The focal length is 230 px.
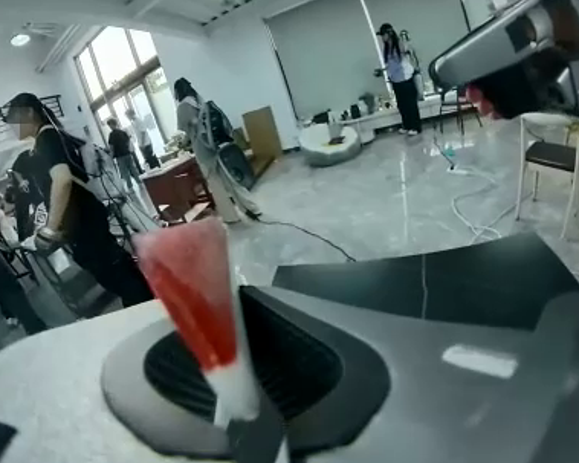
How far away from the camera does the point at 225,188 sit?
2.16 m

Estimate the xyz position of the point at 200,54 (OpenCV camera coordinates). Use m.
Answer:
(-1.573, -3.382, 3.348)

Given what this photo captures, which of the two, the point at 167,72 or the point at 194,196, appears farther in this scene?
the point at 167,72

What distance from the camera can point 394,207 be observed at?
2007 mm

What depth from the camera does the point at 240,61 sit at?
344.2 cm

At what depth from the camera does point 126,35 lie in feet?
8.98

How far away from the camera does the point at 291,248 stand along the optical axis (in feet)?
6.28

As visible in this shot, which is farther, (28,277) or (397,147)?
(397,147)

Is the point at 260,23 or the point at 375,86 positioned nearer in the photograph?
the point at 260,23

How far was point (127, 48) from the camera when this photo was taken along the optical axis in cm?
290.2

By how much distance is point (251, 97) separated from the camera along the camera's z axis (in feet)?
12.59

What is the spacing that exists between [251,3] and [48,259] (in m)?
4.61

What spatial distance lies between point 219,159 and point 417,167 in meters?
2.12

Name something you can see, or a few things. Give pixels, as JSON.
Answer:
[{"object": "red blade", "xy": [190, 283]}]

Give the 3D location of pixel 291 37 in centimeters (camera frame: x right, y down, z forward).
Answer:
(21.1, -339.1, 325.3)

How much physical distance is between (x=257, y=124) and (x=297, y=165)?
1346 mm

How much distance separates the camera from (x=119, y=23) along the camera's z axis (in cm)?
150.5

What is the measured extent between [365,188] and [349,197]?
23.2 cm
